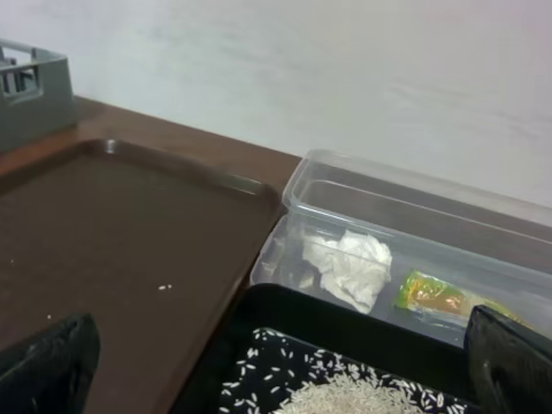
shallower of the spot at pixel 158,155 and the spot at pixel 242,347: the spot at pixel 242,347
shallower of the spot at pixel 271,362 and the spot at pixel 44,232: the spot at pixel 271,362
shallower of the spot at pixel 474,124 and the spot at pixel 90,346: the spot at pixel 90,346
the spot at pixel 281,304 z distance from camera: 0.297 m
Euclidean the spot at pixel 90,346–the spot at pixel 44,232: 0.328 m
